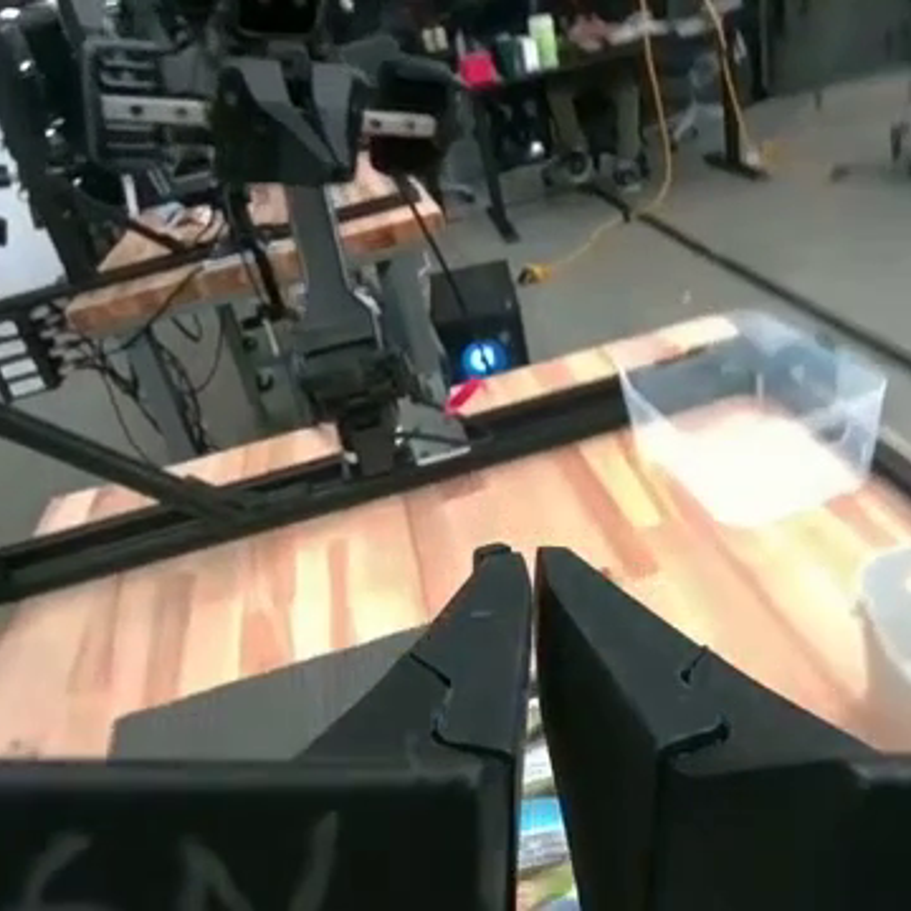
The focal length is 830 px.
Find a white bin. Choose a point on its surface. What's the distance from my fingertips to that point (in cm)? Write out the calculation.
Where the fingertips would meet: at (543, 587), depth ≈ 10.9 cm
White bin: at (727, 433), depth ≈ 72.0 cm
Forward = object depth - fingertip depth = 72.0 - 10.9 = 61.1 cm
Right of the fingertips ≈ 22.0 cm
Down from the fingertips ≈ -3.0 cm
Straight-line distance = sqrt(forward^2 + right^2 + down^2) = sqrt(61.1^2 + 22.0^2 + (-3.0)^2) = 65.0 cm
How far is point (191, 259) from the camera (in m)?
1.71
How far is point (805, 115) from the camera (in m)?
5.36
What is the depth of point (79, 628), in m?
0.67
